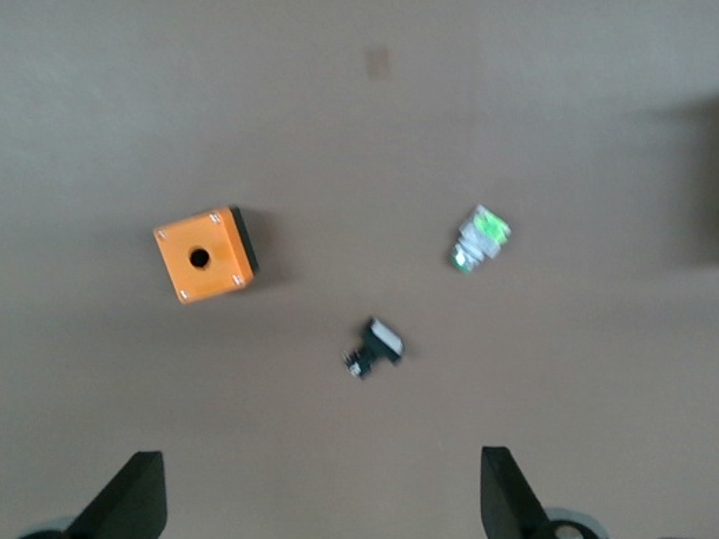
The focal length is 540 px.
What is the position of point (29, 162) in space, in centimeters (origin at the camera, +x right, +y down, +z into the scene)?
(-35.8, -11.7, 57.5)

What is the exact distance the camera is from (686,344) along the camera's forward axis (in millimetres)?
586

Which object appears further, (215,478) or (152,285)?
(215,478)

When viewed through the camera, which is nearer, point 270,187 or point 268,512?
point 270,187

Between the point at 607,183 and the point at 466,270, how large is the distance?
0.170 metres

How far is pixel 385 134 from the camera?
0.549 meters

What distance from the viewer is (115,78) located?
0.550m

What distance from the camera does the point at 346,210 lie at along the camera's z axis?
1.870ft

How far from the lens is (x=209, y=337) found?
0.613 metres

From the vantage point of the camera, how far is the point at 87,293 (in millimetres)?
608

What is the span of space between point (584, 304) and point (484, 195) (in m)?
0.163

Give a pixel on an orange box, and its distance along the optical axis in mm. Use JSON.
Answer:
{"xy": [205, 254], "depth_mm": 536}

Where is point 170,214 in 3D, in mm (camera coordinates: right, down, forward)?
(-205, -60, 581)

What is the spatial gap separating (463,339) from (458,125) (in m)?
0.232

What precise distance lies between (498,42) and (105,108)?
0.410 metres

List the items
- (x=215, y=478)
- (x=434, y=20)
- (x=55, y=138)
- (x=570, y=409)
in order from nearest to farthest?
(x=434, y=20), (x=55, y=138), (x=570, y=409), (x=215, y=478)

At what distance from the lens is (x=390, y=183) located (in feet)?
1.839

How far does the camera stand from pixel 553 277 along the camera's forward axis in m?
0.576
